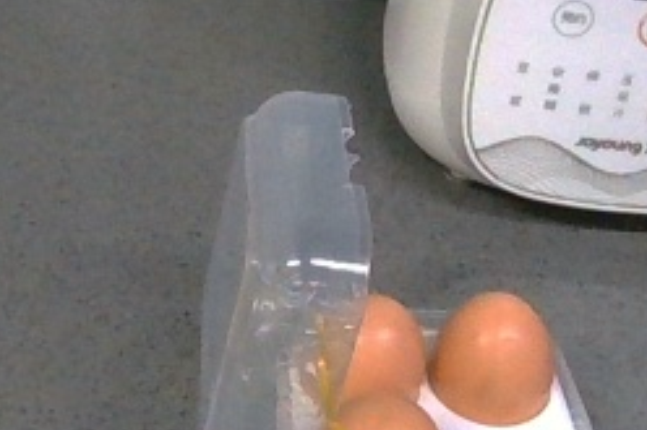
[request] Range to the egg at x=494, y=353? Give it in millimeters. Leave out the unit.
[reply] 344
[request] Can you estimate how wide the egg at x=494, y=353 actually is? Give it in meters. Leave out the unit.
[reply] 0.038
